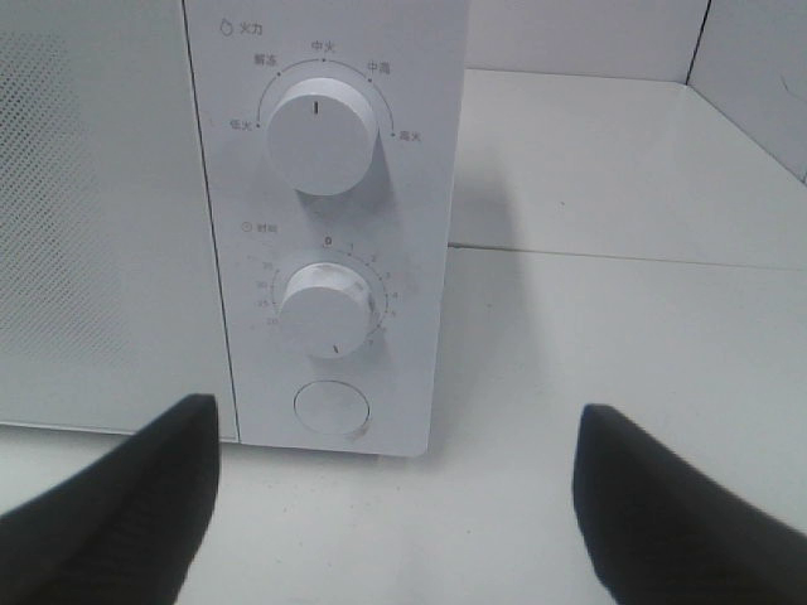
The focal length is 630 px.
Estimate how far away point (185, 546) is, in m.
0.103
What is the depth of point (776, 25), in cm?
74.6
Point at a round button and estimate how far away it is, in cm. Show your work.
Location: (332, 409)
Opposite edges: (295, 407), (368, 407)
Apparent size = 368 − 295 = 73 px
True size ≈ 3.4 cm
Depth = focal length × true size ÷ apparent size = 630 × 3.4 ÷ 73 = 29.3 cm
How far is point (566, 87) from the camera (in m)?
0.953
